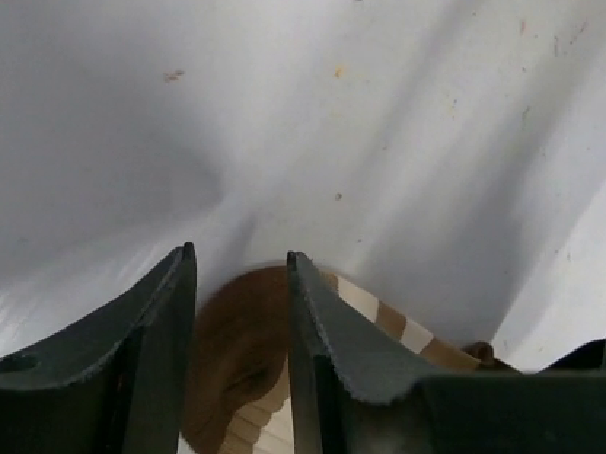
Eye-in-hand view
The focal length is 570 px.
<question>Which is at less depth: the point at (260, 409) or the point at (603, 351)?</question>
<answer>the point at (260, 409)</answer>
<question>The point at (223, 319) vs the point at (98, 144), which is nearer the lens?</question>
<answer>the point at (98, 144)</answer>
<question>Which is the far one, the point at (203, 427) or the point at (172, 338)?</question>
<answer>the point at (203, 427)</answer>
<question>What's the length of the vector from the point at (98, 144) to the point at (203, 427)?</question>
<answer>about 10.1 centimetres</answer>
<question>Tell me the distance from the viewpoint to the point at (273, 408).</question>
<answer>about 19.9 centimetres</answer>
